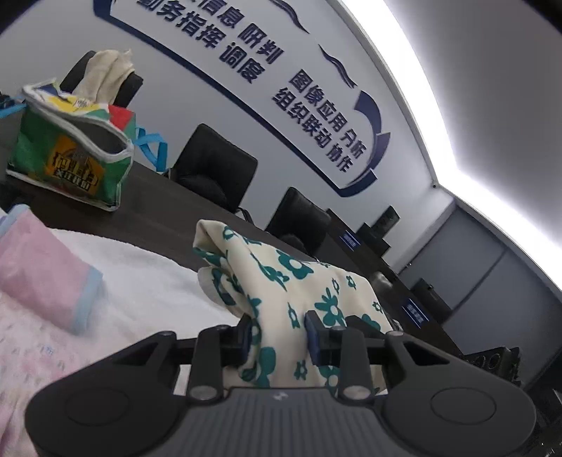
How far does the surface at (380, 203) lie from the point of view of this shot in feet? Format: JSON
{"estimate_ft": 11.9}
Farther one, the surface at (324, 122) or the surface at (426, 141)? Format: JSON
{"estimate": "surface at (426, 141)"}
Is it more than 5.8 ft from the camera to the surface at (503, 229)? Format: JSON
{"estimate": true}
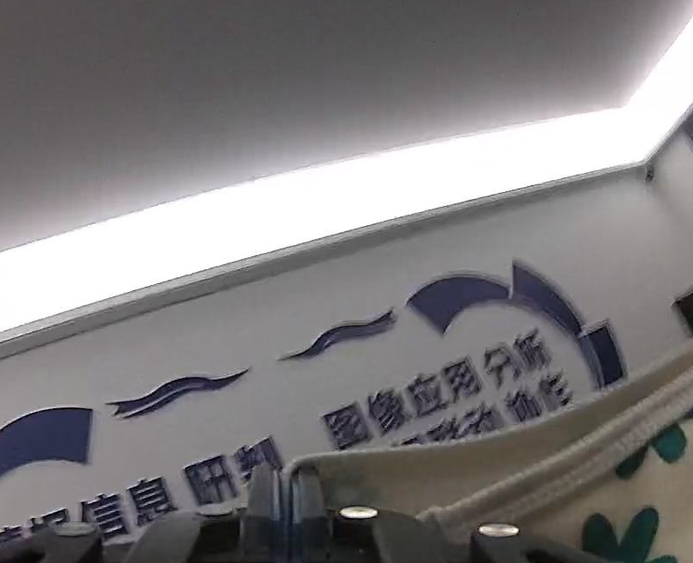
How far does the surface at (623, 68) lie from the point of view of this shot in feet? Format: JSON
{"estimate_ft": 11.9}
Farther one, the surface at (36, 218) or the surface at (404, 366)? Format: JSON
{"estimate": "surface at (404, 366)"}
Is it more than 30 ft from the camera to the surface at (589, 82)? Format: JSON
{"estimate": false}
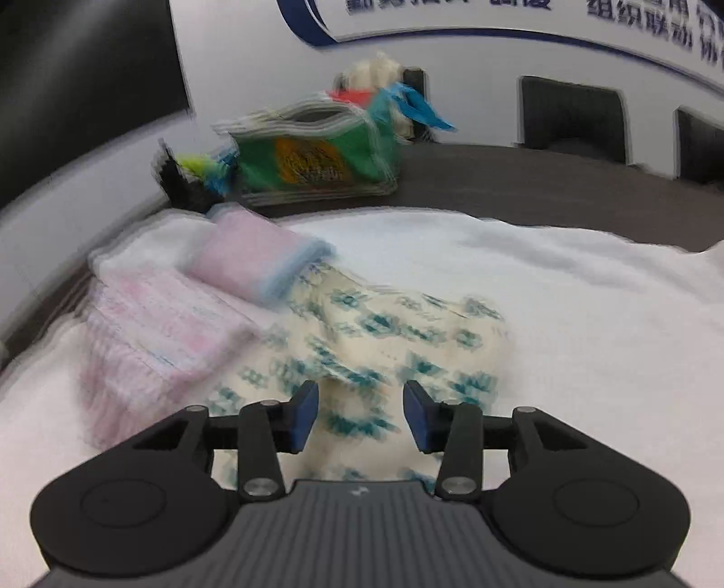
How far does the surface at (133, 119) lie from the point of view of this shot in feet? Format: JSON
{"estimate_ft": 5.0}
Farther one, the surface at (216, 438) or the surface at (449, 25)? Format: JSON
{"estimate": "surface at (449, 25)"}
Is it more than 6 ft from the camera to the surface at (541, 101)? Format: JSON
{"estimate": false}
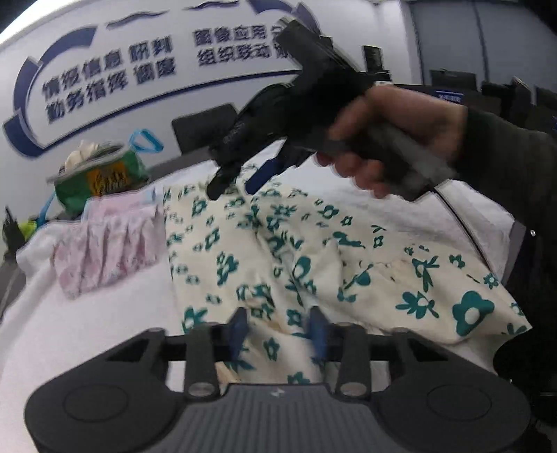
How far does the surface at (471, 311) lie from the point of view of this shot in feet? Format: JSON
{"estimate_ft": 0.4}
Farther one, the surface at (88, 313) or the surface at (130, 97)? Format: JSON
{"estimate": "surface at (130, 97)"}
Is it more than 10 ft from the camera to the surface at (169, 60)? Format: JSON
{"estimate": false}
